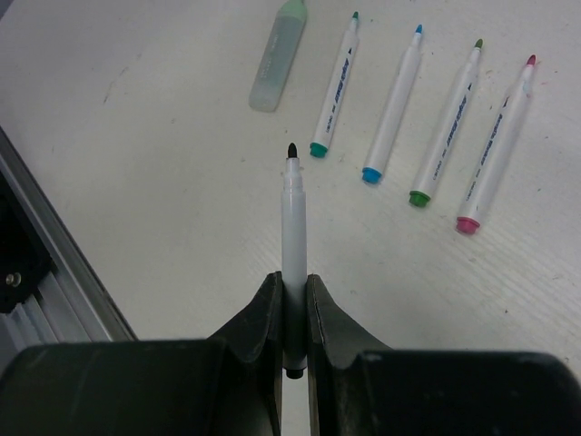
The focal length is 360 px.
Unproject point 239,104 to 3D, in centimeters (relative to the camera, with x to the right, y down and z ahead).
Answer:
(-4.7, -9.7, 28.8)

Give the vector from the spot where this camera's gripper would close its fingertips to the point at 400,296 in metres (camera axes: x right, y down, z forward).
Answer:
(0.064, 0.026, 0.067)

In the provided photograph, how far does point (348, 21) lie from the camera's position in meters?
0.265

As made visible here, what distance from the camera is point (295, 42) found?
27.1 cm

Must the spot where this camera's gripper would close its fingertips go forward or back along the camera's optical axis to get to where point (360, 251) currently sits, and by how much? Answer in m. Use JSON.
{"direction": "forward", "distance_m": 0.081}

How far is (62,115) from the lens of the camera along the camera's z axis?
1.228ft

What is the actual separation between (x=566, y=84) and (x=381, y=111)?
0.105 m

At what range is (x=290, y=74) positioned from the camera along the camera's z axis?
275mm

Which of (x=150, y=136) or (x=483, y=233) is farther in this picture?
(x=150, y=136)

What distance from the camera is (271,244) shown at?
0.255 metres

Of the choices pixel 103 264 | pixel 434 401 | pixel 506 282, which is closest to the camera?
pixel 434 401

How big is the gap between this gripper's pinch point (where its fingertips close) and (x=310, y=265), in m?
0.093

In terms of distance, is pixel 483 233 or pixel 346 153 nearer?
pixel 483 233

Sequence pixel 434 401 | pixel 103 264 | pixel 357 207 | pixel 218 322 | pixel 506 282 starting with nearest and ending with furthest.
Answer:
pixel 434 401, pixel 506 282, pixel 357 207, pixel 218 322, pixel 103 264

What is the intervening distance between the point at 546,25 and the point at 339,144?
0.466ft

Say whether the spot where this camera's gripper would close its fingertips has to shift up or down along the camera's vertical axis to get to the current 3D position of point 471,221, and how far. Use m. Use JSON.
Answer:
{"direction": "up", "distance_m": 0.019}

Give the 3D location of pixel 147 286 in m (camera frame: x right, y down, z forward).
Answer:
(-0.123, 0.051, 0.290)

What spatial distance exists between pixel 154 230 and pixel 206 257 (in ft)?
0.194

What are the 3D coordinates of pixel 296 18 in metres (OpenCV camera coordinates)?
(-0.001, -0.157, 0.271)

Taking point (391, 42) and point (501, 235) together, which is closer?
point (501, 235)

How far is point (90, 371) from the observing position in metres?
0.033

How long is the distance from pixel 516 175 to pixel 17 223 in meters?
0.426

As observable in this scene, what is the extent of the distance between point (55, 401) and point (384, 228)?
0.211 m

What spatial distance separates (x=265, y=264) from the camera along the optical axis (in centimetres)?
25.4

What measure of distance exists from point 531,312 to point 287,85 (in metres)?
0.221

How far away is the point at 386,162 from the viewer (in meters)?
0.235

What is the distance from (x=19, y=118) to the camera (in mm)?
403
